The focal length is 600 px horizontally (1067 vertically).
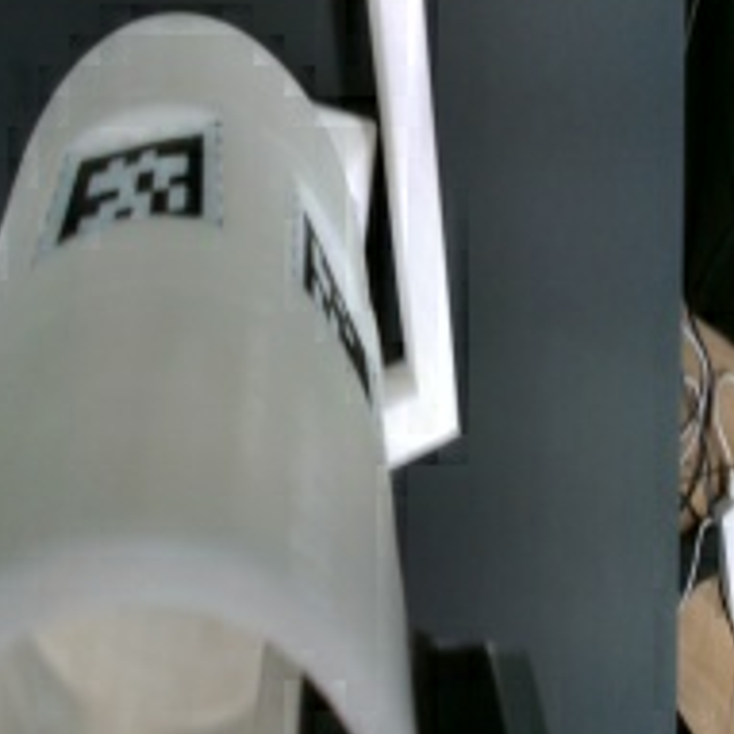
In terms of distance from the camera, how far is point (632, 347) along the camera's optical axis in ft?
1.216

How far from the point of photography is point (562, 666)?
40.6cm

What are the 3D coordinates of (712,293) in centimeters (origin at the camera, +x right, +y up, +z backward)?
(77.4, 9.2, -138.5)

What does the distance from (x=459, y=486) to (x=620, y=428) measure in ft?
0.338

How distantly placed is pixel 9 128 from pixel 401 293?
197 mm

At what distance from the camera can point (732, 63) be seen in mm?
1273

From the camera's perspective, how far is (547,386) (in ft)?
1.199

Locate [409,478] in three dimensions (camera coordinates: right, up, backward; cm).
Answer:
(2.5, -3.7, -36.1)

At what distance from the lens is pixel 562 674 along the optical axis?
40.8cm

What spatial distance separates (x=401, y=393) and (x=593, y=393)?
12.8 centimetres

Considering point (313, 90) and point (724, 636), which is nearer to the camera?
point (313, 90)

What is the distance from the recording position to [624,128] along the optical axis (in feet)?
1.128

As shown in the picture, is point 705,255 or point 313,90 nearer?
point 313,90

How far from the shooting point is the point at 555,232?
34.8 centimetres

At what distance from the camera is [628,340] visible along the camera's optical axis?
36.9 centimetres

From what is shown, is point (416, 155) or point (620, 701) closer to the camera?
point (416, 155)

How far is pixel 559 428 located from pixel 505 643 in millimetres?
87

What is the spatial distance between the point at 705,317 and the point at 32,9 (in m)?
1.465

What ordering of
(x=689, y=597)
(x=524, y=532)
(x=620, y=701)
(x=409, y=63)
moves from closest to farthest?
(x=409, y=63)
(x=524, y=532)
(x=620, y=701)
(x=689, y=597)

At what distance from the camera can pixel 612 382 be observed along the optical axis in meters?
0.373

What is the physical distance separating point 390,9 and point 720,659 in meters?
1.605

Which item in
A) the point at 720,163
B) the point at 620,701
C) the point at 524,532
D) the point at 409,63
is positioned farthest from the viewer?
the point at 720,163

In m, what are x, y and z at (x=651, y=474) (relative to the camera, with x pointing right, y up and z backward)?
(0.180, -0.038, -0.390)
